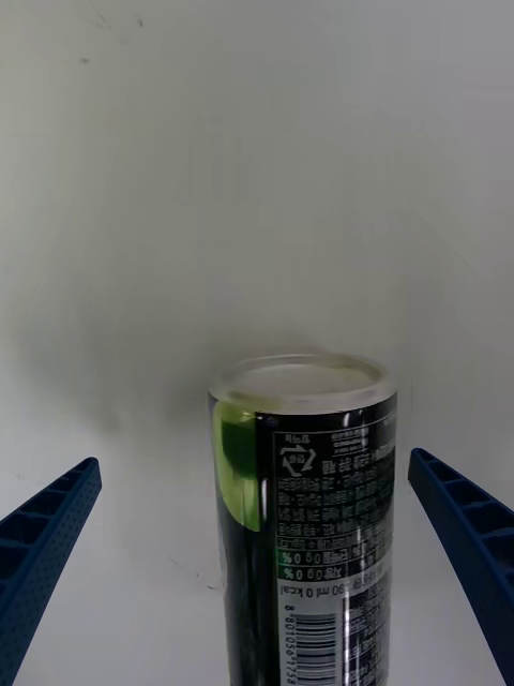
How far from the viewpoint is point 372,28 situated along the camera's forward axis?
126 millimetres

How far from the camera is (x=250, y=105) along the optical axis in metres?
0.134

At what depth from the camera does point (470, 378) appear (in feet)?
0.471

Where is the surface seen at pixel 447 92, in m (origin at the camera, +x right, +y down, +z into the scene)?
(0.060, -0.078, 0.128)

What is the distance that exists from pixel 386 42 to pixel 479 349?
0.102 metres

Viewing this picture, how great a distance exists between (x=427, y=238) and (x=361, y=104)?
0.047 m

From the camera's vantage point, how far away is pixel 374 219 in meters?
0.137

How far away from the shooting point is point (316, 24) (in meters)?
0.127

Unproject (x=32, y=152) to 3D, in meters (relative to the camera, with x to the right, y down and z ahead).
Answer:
(-0.076, -0.066, 0.143)

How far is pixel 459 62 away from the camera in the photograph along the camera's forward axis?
0.126 meters

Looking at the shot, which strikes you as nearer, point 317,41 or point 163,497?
point 317,41

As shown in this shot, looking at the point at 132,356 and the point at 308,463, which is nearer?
the point at 308,463

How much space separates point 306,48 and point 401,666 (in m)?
0.229

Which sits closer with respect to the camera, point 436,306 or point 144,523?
point 436,306

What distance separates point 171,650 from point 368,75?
230mm

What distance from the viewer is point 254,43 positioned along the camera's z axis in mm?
130

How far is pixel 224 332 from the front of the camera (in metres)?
0.149
